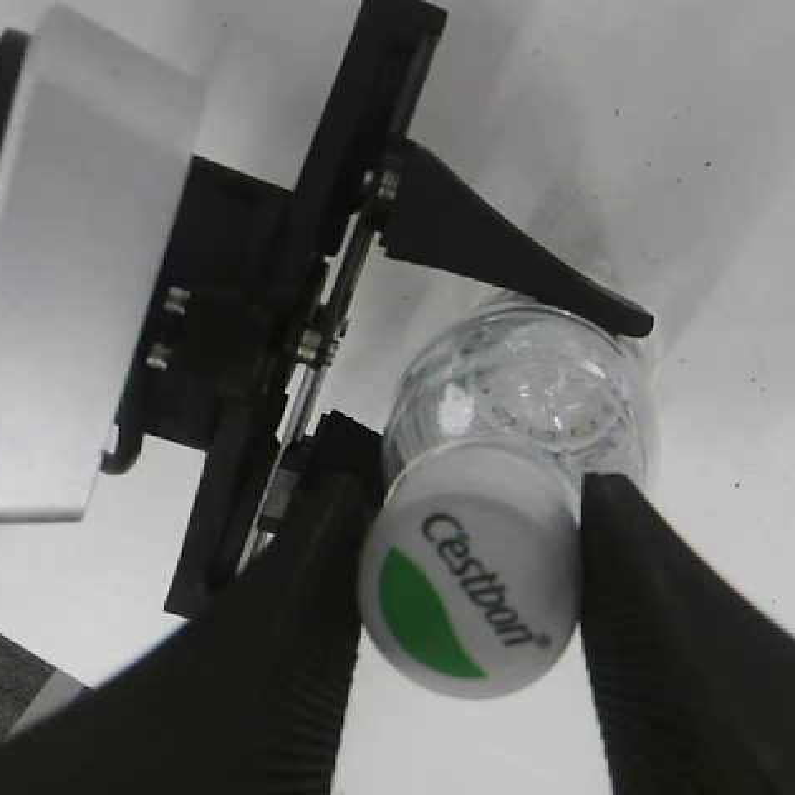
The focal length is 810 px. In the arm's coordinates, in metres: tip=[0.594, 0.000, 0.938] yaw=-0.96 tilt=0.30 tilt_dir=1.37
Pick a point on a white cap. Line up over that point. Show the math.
White cap: pixel (471, 573)
Where the gripper would land: (474, 537)
Gap right in the image ≈ 0.002 m
Gap up in the image ≈ 0.003 m
Image right, in the arm's axes = (cos(yaw), sin(yaw)) = (cos(-0.96), sin(-0.96)) = (0.574, -0.819)
Image up, in the arm's axes = (-sin(yaw), cos(yaw)) = (0.819, 0.574)
Move = gap right · image right + gap up · image up = 0.002 · (0.574, -0.819) + 0.003 · (0.819, 0.574) = (0.004, 0.000) m
Target = tip + move = (0.594, 0.000) + (0.004, 0.000) = (0.598, 0.000) m
Distance to move = √(0.004² + 0.000²) = 0.004 m
Lined up before the move (within 0.02 m)? 0.004 < 0.02, so yes
